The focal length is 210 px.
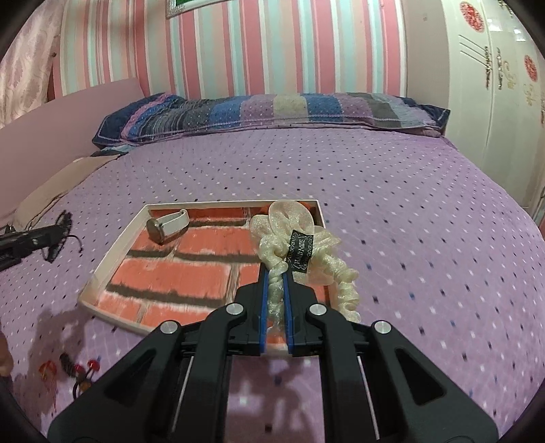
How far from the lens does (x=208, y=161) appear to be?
2.027ft

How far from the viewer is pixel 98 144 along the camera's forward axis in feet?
3.387

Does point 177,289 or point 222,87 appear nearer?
point 177,289

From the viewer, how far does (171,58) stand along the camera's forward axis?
1.269 metres

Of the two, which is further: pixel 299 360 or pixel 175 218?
pixel 175 218

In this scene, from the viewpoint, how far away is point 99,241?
33.8cm

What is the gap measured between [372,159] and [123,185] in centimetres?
78.8

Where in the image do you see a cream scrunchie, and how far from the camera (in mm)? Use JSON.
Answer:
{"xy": [290, 232], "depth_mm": 120}

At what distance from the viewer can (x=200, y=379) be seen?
0.134 ft

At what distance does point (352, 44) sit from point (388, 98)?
52.1 centimetres

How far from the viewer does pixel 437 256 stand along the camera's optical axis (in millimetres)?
251

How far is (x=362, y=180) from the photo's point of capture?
458 mm

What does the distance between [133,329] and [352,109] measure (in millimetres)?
1110

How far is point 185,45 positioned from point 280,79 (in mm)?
881

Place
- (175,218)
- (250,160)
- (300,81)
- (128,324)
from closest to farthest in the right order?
(128,324) → (175,218) → (250,160) → (300,81)

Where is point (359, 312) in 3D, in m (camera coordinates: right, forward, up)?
(0.100, 0.209, -0.109)

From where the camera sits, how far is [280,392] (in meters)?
0.144

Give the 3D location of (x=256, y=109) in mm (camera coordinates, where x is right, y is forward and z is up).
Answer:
(-75, 932, 522)
